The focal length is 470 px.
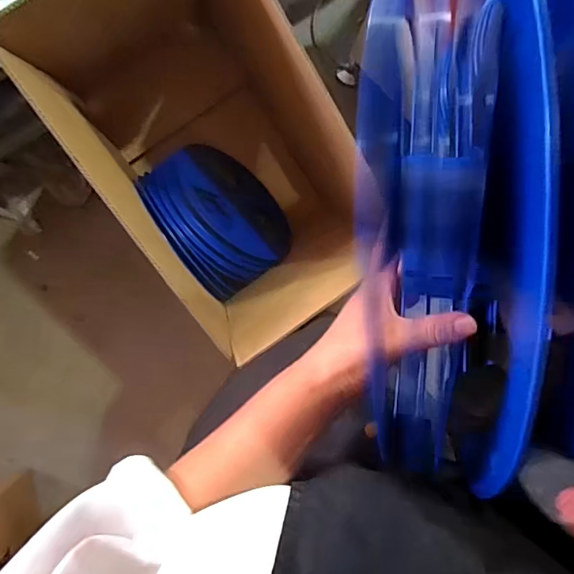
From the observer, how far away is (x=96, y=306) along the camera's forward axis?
4.505 ft

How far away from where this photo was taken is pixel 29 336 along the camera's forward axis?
136.9 centimetres

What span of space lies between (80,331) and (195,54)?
82.8cm

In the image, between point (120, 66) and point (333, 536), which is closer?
point (333, 536)

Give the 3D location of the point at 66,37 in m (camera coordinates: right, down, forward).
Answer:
(-0.432, -0.491, 0.914)

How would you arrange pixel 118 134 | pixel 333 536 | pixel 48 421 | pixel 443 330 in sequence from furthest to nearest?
pixel 48 421, pixel 118 134, pixel 443 330, pixel 333 536

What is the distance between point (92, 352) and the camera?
4.633 feet

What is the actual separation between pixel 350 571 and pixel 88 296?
1.28 m

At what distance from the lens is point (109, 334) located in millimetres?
1417

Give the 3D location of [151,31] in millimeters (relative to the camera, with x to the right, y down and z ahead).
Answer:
(-305, -580, 1044)

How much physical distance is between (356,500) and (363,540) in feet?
0.07

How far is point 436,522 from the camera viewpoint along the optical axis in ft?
0.83

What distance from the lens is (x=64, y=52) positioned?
3.052 feet

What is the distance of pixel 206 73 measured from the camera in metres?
1.18

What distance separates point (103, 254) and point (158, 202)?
18.05 inches

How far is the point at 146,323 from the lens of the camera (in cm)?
144.8

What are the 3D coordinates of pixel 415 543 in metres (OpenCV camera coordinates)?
(0.065, 0.128, 0.240)

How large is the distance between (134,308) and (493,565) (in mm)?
1298

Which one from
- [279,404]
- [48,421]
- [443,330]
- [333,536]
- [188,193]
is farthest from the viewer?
[48,421]

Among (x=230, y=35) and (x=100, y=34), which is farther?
(x=230, y=35)

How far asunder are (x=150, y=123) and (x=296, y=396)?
1.01 meters

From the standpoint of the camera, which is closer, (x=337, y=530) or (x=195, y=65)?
(x=337, y=530)

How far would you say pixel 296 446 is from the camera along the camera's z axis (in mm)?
325
